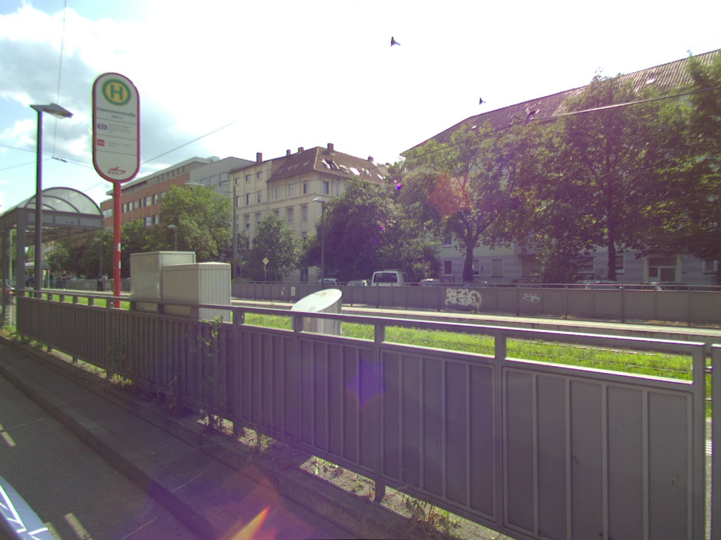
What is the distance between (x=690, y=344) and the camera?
8.79 metres

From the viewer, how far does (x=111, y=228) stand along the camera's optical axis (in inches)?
224

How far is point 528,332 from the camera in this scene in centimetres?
1098

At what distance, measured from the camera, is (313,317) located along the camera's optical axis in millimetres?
16414

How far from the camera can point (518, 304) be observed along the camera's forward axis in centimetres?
1368

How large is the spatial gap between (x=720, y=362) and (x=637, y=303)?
13.9 feet

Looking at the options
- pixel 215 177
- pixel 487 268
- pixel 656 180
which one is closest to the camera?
pixel 656 180

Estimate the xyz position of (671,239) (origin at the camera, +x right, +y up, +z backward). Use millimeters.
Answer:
(13331, 1278, -19337)

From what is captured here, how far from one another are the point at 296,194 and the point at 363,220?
3146 centimetres

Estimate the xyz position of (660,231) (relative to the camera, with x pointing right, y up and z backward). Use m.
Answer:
(13.84, 1.72, -20.83)

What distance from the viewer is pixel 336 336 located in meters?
10.8

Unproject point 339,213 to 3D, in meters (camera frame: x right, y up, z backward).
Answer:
(-1.66, 4.25, -35.07)

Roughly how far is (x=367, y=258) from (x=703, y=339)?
1103 inches

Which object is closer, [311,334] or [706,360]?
[706,360]

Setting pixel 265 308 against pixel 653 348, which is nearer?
pixel 265 308

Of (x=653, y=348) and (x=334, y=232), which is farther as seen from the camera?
(x=334, y=232)

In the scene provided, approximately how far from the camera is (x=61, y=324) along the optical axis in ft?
21.9

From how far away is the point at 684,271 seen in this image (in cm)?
3185

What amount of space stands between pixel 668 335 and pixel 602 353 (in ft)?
5.52

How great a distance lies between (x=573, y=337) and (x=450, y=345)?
3152 millimetres

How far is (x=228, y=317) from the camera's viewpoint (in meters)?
4.03

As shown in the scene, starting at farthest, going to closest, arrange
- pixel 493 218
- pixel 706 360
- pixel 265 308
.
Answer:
1. pixel 493 218
2. pixel 706 360
3. pixel 265 308

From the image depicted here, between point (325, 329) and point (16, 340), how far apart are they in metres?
7.07
